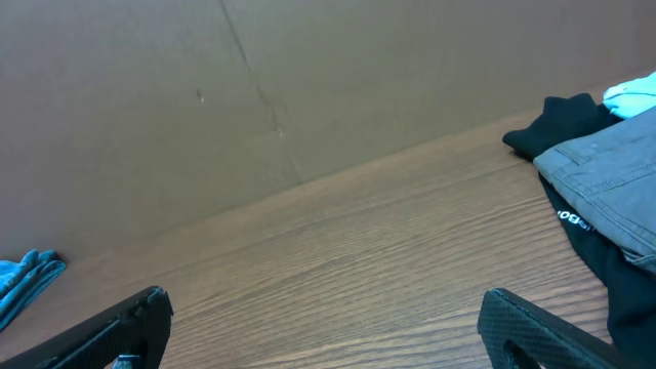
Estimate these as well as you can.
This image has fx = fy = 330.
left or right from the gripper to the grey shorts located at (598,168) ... Right.
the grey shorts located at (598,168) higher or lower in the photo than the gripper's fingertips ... Higher.
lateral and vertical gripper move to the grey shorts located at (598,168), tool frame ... 27.6 centimetres right, then 5.4 centimetres down.
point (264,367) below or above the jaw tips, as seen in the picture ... Below.
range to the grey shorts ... 33.5 centimetres.
